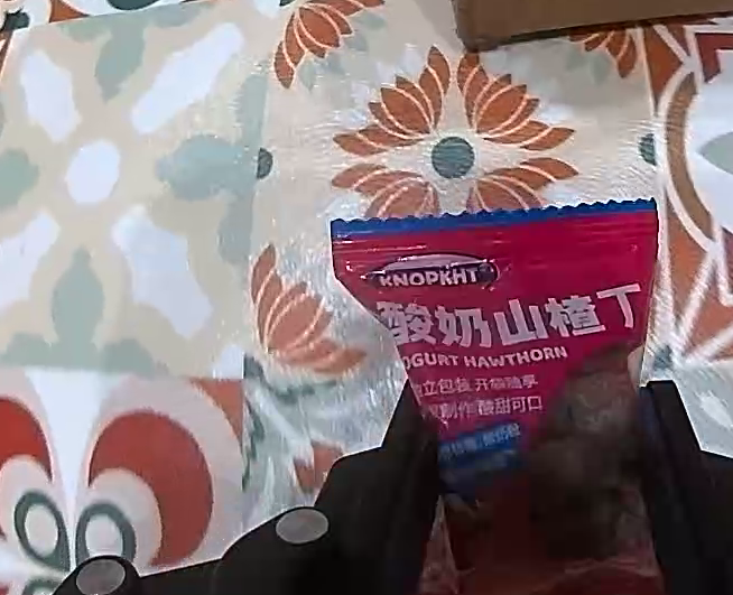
(1) The pink-red yogurt hawthorn snack packet seen at (515, 317) — depth (millimetres)?
Solution: 107 millimetres
(2) Checking: how far is the tiled-pattern tablecloth seen at (122, 160) from my camera right now (millimetres)?
Solution: 170 millimetres
(3) Is the spot at (686, 500) more than 190 millimetres from where the picture was taken? Write 1 for yes and 0 for no.
Solution: 0
(4) Find which of the spot at (59, 108) and the spot at (498, 172) lies farther from the camera.
Solution: the spot at (59, 108)
(5) How much distance separates the camera from the spot at (339, 247) (millimetres)?
Solution: 113 millimetres
(6) Along the viewing direction, how far away is the spot at (444, 67) (millimetres)?
Solution: 161 millimetres
(7) The pink-red yogurt hawthorn snack packet seen at (515, 317) and the tiled-pattern tablecloth seen at (122, 160): distance (millimetres)?
Solution: 114 millimetres
(8) What distance is the spot at (93, 196) from the camera at (millimetres)?
Solution: 170 millimetres
